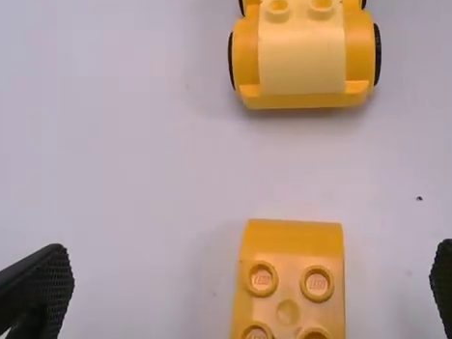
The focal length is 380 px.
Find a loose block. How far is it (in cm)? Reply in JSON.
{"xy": [288, 278], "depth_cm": 10.7}
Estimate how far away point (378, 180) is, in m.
0.142
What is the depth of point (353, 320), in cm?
11.9
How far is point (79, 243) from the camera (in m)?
0.145
